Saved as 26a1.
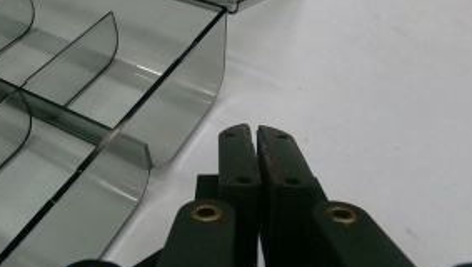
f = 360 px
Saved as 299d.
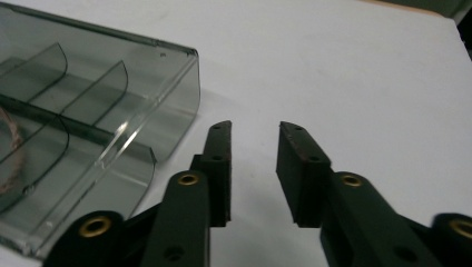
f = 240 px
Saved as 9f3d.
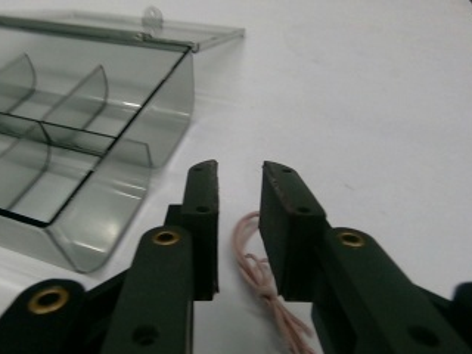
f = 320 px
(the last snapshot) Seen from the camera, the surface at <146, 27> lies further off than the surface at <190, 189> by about 8.1 inches.
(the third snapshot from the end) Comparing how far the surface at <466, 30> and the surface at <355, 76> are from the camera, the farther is the surface at <466, 30>.
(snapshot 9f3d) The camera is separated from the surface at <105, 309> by 2.4 inches.
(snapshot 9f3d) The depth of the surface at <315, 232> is 3.0 inches.
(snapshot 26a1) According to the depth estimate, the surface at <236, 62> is 7.5 inches from the camera.
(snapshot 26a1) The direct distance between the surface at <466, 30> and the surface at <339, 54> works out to 3.2 inches.
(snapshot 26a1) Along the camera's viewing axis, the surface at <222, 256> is 2.3 inches out.
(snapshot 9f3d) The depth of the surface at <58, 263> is 4.8 inches.
